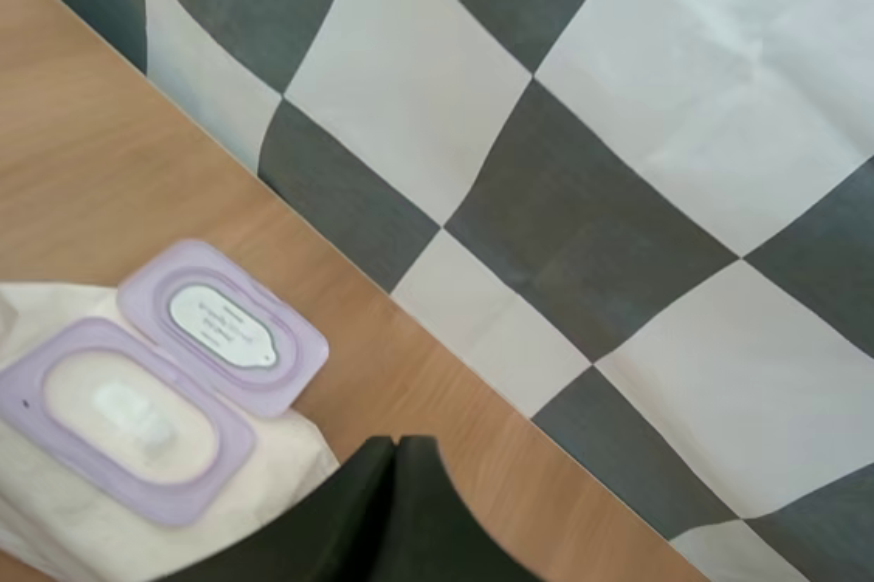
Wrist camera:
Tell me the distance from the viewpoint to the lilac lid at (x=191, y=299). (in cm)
roughly 34.0 centimetres
